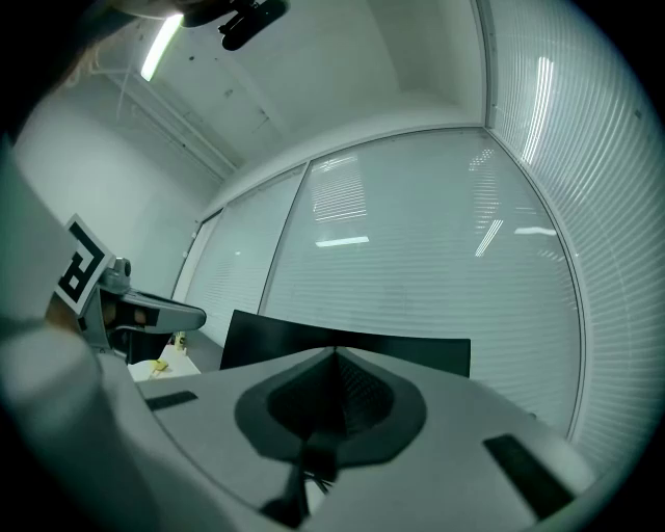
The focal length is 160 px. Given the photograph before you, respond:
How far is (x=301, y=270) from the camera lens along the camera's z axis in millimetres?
674

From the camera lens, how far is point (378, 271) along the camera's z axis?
52.1cm

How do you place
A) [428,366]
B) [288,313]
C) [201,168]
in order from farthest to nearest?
[201,168], [288,313], [428,366]

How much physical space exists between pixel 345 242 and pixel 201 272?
145.4 cm

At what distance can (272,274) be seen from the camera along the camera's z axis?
74.7 cm

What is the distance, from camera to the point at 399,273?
485 mm

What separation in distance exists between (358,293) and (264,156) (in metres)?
2.32

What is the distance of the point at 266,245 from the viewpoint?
0.86m

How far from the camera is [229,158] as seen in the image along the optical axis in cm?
221.7

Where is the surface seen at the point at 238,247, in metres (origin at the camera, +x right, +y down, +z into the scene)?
(-0.696, -0.146, 1.033)

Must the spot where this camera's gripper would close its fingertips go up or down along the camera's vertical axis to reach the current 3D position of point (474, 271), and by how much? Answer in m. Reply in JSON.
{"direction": "up", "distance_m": 0.042}

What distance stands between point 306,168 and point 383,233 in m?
0.86

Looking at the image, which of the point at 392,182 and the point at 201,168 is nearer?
the point at 392,182

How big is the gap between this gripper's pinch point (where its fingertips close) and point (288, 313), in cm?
55.6

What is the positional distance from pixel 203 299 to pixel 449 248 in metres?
1.55

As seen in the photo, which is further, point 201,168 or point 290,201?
point 201,168

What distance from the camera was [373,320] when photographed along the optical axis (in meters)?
0.46

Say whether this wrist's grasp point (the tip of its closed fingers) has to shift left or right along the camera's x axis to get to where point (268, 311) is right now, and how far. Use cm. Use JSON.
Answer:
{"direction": "left", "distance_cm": 29.0}

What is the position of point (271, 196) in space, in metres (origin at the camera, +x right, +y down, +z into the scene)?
(-0.492, -0.559, 1.124)

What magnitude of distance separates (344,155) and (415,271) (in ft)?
3.06

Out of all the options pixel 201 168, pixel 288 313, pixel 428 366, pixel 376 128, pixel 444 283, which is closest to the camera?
pixel 428 366

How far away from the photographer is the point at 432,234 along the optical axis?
0.48 metres

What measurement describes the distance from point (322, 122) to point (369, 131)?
98.5 cm

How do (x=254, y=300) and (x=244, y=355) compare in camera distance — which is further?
(x=254, y=300)

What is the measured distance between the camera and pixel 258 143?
6.599ft

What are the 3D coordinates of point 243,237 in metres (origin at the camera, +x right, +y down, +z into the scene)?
(-0.673, -0.227, 1.060)

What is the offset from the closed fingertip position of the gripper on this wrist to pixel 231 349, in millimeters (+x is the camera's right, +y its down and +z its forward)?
(-280, 174, 255)
